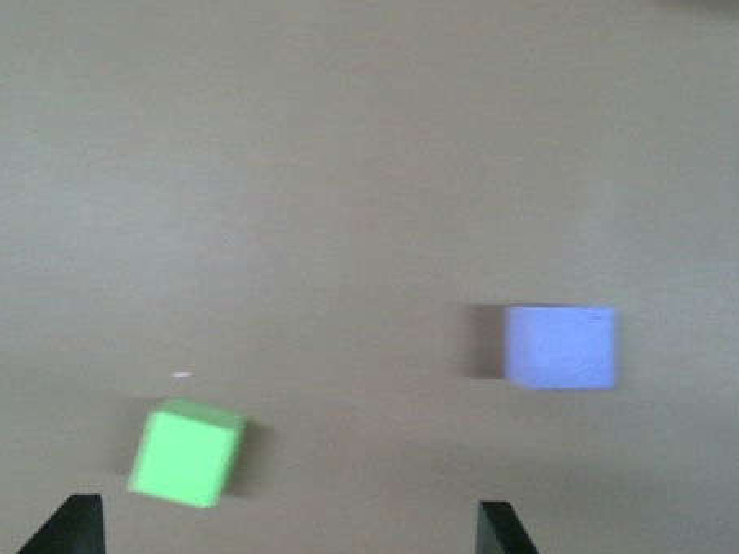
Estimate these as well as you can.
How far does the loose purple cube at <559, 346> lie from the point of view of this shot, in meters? Roughly 0.468m
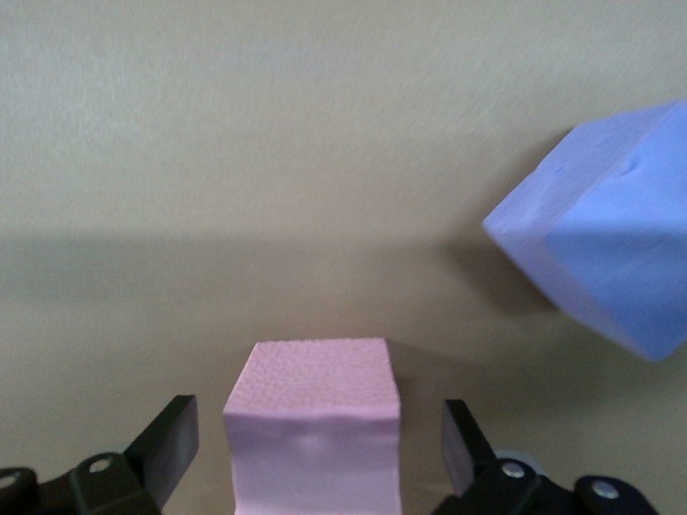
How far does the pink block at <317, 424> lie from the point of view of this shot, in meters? Roughly 0.134m
